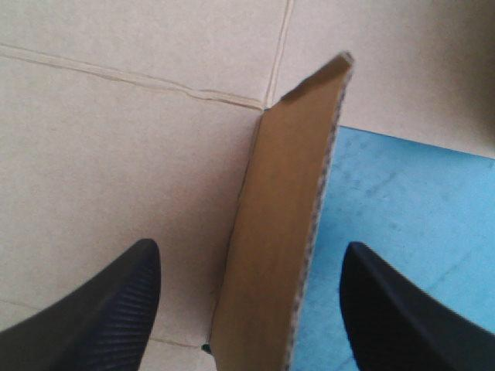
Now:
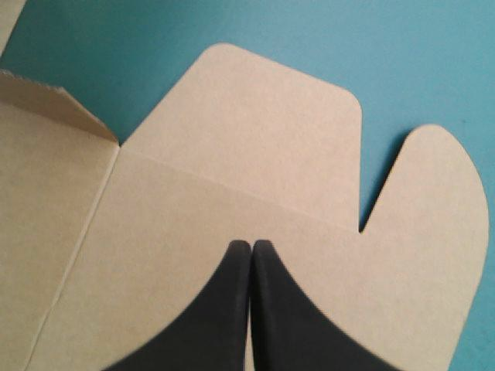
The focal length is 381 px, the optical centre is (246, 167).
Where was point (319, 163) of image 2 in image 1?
out of view
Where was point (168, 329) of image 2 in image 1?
on the gripper
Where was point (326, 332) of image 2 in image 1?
on the gripper
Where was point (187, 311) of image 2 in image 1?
on the gripper
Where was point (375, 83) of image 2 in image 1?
out of view
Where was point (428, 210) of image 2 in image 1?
out of view
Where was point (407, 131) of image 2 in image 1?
out of view
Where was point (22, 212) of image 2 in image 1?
[73, 282]
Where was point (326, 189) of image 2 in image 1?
out of view
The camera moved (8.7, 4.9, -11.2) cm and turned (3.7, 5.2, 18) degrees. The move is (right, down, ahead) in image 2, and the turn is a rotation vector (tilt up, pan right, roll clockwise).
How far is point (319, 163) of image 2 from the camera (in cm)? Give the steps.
Match in image 1: out of view, so can't triangulate
Estimated depth ≈ 28.3 cm
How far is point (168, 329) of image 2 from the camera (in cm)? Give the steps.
Match in image 1: it moves with the camera, so can't triangulate
Estimated depth ≈ 7.2 cm
